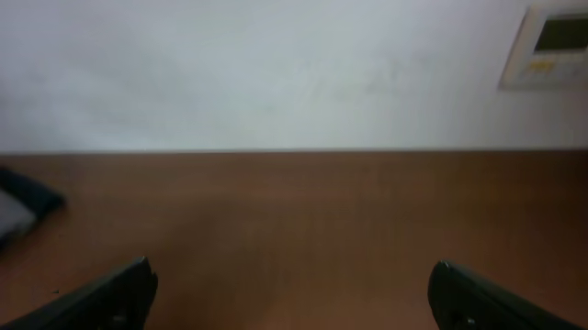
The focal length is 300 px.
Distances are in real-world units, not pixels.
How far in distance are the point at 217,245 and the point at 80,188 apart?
0.333m

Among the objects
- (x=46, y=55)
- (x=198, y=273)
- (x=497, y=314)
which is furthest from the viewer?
(x=46, y=55)

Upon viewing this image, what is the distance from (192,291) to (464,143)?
569mm

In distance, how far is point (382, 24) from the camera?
1.594 ft

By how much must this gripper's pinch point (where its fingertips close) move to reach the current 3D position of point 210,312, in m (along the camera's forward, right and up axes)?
(0.269, -0.098, -0.147)

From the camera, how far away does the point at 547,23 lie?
0.467m

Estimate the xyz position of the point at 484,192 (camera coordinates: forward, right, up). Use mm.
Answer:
(511, 334, -48)

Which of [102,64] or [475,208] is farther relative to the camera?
[102,64]

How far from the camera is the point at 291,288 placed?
384mm

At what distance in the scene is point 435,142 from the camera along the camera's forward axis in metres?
0.607

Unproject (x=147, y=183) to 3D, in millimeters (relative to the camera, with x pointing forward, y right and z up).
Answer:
(577, -279, -38)

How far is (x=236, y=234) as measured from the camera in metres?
0.463

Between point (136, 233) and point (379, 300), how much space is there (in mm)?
377

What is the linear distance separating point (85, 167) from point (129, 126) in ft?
0.423

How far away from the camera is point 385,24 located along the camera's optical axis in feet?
1.593

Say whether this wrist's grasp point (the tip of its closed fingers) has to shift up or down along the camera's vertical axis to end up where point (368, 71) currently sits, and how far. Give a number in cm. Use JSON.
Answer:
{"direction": "up", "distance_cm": 20.2}

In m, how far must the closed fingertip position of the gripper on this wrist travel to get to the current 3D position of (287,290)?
0.314

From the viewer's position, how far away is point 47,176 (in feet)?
2.013

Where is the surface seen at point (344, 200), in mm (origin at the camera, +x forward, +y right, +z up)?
(513, 92, -62)

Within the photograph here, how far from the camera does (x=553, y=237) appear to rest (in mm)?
426

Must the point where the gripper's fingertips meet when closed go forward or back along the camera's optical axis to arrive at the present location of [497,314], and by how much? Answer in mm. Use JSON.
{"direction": "back", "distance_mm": 30}

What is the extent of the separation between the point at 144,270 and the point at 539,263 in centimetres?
49.4

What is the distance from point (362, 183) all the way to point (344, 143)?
0.364 ft

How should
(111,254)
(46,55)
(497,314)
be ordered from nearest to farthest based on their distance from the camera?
(497,314) < (111,254) < (46,55)

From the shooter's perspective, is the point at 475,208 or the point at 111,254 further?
the point at 475,208

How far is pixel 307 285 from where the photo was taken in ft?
1.266

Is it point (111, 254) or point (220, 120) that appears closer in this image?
point (111, 254)
